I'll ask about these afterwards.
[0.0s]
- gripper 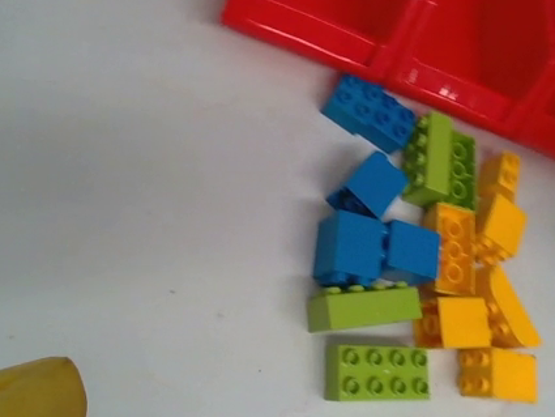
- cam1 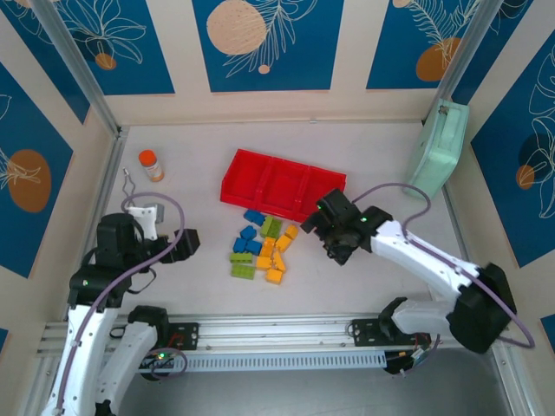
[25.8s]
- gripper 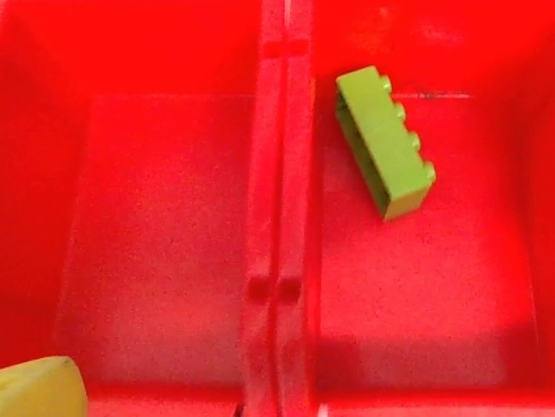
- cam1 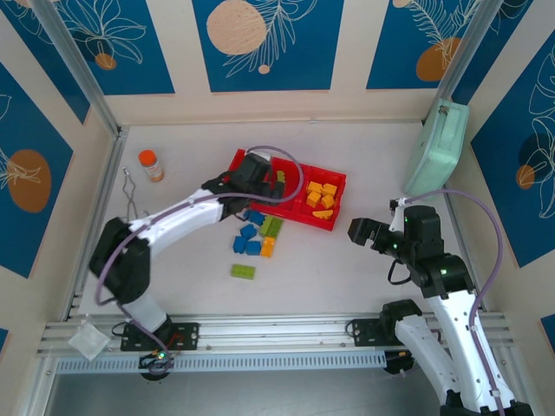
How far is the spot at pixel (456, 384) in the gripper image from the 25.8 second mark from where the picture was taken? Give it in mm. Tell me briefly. Roughly 218 millimeters from the viewpoint.
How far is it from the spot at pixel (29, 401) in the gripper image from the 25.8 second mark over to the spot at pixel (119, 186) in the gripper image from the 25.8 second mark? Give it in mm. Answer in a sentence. It comes to 188 millimeters.
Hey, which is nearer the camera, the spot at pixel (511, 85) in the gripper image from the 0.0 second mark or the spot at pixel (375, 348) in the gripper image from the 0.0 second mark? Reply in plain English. the spot at pixel (375, 348) in the gripper image from the 0.0 second mark
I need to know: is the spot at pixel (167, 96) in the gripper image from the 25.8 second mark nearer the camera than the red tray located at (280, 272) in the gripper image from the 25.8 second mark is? no
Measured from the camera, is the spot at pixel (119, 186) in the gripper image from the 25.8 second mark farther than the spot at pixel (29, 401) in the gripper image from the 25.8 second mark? yes
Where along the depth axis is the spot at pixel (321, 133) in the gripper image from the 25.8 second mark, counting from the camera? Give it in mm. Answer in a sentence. It's about 249 millimeters away.
